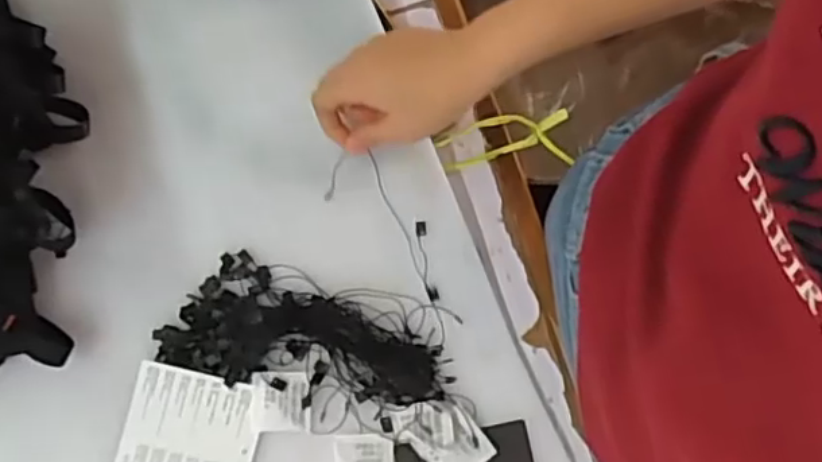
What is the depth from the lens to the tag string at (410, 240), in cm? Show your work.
Edge pixels: (328, 183), (460, 319)
Real span across the view ≈ 13.3 cm
Apparent span = √((460 − 328)² + (319 − 183)²) = 190 px
Focal length ≈ 770 px
Distance from the camera = focal length × real span / apparent span = 770 × 13.3 / 190 = 53.9 cm
